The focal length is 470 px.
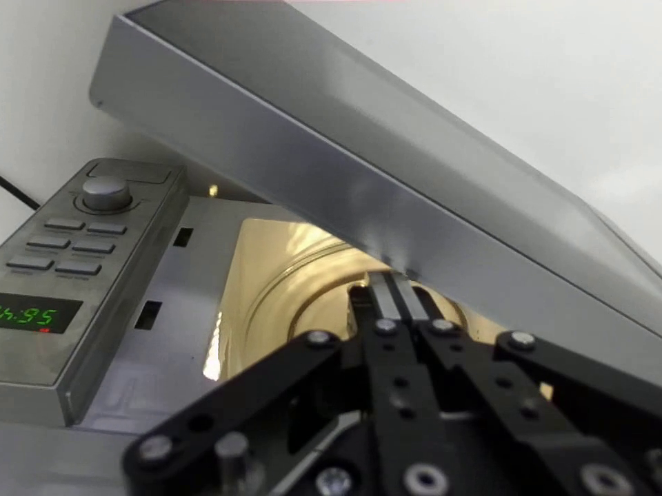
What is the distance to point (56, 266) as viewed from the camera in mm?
254

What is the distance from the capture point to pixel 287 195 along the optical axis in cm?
15.5

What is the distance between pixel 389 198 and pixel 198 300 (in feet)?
0.584

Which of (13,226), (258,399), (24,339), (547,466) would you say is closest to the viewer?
(547,466)

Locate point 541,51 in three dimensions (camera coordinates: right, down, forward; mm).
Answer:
(158, -149, 371)

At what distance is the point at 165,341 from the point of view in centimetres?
26.0

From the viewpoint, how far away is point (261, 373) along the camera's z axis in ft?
0.346

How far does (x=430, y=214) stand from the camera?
16.2 cm

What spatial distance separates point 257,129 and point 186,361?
156mm

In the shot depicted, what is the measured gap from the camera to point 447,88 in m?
0.382

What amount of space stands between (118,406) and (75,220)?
13.6 centimetres

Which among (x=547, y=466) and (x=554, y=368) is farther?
(x=554, y=368)

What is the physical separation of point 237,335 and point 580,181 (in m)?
0.330

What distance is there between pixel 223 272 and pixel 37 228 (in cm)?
12.0

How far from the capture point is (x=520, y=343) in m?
0.123

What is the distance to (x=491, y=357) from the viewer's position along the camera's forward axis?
12.0 centimetres

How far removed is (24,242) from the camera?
269mm

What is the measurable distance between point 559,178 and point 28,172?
1.547 feet

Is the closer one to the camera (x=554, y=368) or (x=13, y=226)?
(x=554, y=368)

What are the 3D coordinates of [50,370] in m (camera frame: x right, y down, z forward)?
(-0.123, 0.054, 0.198)

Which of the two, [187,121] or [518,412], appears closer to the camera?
[518,412]

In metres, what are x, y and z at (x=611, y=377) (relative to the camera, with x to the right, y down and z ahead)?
(0.062, 0.029, 0.111)

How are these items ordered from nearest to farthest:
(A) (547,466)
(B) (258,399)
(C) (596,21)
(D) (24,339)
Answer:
(A) (547,466), (B) (258,399), (D) (24,339), (C) (596,21)
